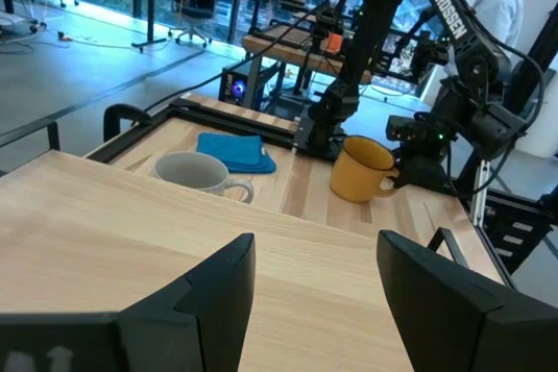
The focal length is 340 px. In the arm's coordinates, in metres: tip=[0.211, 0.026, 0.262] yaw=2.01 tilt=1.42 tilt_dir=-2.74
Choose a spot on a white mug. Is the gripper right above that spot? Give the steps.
White mug: pixel (191, 169)
Where the gripper would land: below the image
Offset right in the image ~ -0.112 m
Offset up in the image ~ 0.384 m
Image right, in the arm's axes = (cos(yaw), sin(yaw)) = (cos(2.01), sin(2.01)) = (-0.425, 0.905)
Image up, in the arm's axes = (-sin(yaw), cos(yaw)) = (-0.905, -0.425)
Move = offset right * image right + offset up * image up = -0.112 * (-0.425, 0.905) + 0.384 * (-0.905, -0.425) = (-0.300, -0.265) m
New position = tip + move = (0.211, 0.026) + (-0.300, -0.265) = (-0.089, -0.239) m
Length of the move = sqrt((-0.300)**2 + (-0.265)**2) = 0.400 m
Lined up (within 0.02 m)? 0.400 >= 0.02, so no
